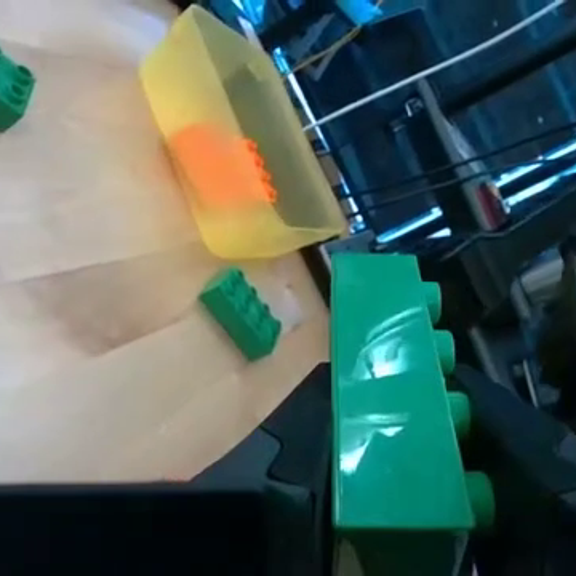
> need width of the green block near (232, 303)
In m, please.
0.032 m
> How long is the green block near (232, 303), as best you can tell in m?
0.065 m
